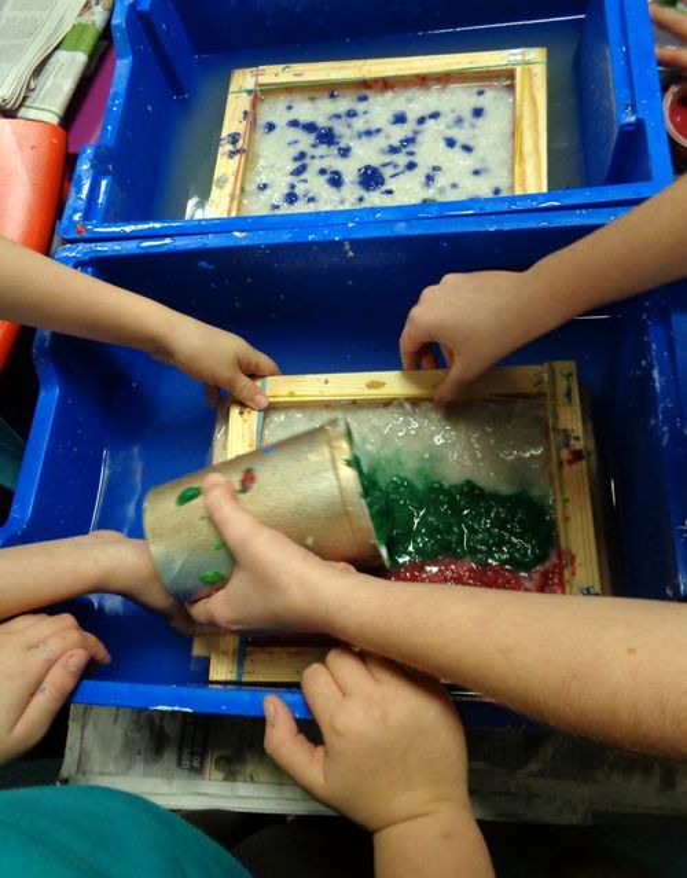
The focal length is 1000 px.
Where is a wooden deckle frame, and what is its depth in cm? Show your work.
Position in the image: (421, 385)
Opposite edges: (194, 649), (581, 414)
Apparent size = sqrt((581 - 194)**2 + (649 - 414)**2) = 453 px
Actual size ~ 32.0 cm
Distance from the camera = focal length * actual size / apparent size = 1000 * 32.0 / 453 = 70.6 cm
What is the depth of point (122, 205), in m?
0.833
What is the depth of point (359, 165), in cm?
85.8
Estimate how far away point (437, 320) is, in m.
0.690
